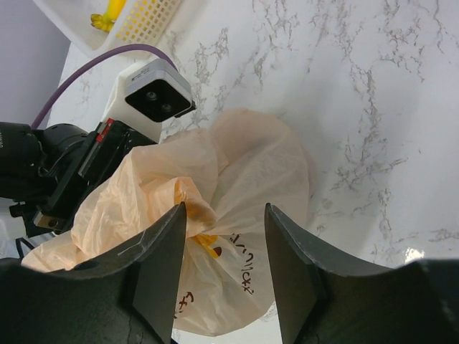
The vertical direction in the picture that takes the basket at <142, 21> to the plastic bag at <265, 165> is down.
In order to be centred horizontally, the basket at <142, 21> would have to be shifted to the right.
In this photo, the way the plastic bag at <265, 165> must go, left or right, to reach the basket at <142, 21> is left.
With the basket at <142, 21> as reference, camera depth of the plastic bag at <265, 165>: closer.
